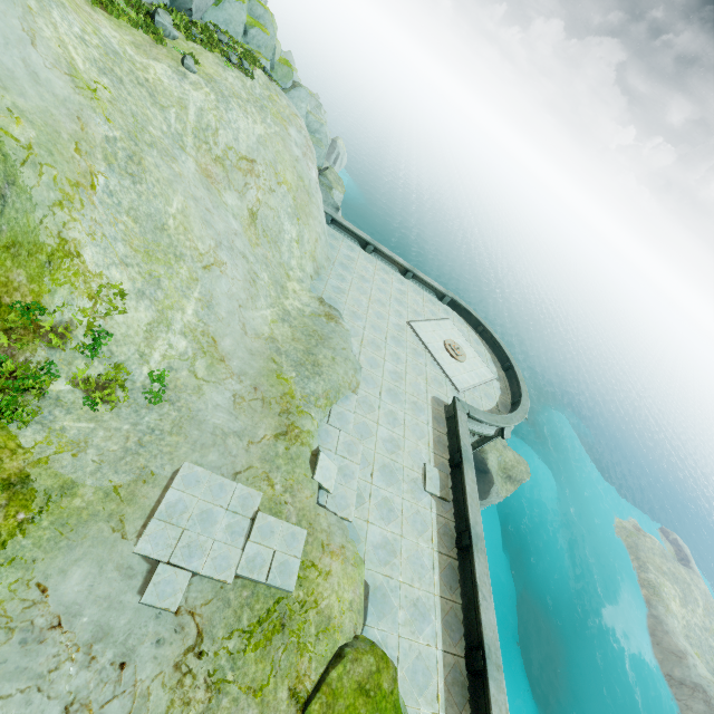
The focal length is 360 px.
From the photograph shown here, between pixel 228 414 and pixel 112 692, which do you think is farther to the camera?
pixel 228 414

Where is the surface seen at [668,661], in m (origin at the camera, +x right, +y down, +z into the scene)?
(28.06, 27.36, 32.12)

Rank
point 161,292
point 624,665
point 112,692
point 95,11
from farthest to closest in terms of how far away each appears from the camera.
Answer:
point 624,665 > point 95,11 > point 161,292 > point 112,692

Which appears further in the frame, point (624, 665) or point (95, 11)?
point (624, 665)

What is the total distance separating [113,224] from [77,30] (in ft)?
19.7

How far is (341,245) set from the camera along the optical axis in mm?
25203

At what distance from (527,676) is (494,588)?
804 cm

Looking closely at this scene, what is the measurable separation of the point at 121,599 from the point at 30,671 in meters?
1.53

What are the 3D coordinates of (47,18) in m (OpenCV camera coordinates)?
(-8.23, -9.00, 9.49)

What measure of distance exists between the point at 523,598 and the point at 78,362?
1634 inches

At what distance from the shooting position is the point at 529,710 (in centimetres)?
2422

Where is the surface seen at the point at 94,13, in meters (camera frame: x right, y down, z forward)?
(-9.09, -11.87, 12.35)

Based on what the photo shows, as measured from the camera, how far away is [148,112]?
40.7 ft

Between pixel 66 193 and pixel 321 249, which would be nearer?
pixel 66 193

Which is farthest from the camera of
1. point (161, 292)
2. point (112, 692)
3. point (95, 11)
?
point (95, 11)

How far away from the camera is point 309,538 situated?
1057cm

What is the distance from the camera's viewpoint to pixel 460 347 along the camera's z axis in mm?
25062

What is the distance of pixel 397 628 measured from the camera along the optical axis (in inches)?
432

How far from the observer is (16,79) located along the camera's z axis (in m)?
8.31

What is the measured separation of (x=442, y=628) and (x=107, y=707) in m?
9.37

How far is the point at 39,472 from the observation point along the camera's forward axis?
311 inches

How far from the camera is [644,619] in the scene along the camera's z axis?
35250 mm

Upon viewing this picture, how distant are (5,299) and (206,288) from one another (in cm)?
553
